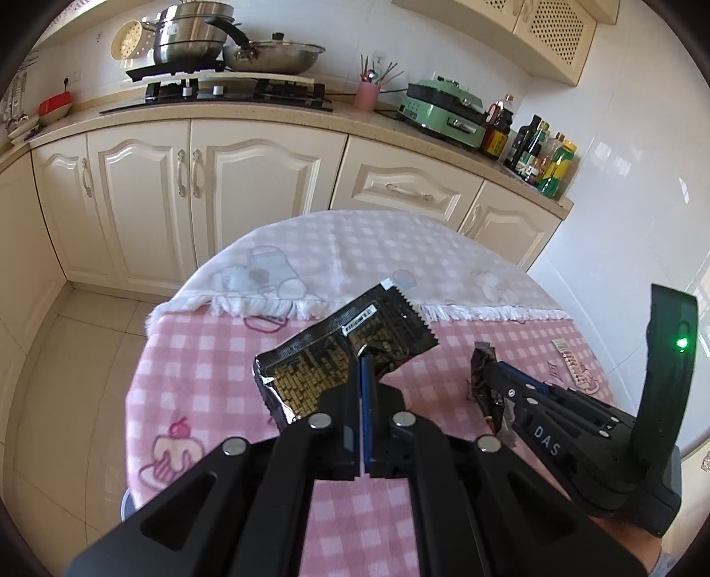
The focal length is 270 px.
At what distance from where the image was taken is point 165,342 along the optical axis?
16.9cm

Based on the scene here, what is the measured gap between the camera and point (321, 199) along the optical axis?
704 mm

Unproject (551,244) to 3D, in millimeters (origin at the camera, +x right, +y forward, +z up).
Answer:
(752, 849, 203)

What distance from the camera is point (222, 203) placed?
66.8cm

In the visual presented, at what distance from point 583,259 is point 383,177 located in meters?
0.740

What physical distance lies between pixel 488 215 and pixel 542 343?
60.6 centimetres

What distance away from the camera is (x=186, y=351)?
0.561 feet

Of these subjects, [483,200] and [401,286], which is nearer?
[401,286]

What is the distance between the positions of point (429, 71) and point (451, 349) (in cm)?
120.6

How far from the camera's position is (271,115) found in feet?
1.689

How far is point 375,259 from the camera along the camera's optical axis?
310 millimetres

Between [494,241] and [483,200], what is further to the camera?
[494,241]

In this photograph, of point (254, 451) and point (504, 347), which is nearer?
point (254, 451)

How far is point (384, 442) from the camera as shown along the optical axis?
74 millimetres

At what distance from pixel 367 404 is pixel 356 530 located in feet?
0.350

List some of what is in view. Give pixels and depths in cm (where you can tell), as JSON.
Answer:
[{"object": "tabletop", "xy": [200, 355], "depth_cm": 17.3}, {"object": "black-and-gold wrapper", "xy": [342, 355]}]

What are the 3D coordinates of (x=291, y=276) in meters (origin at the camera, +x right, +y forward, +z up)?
(-0.062, 0.254, 0.019)

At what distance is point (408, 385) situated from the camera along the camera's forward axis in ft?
0.678
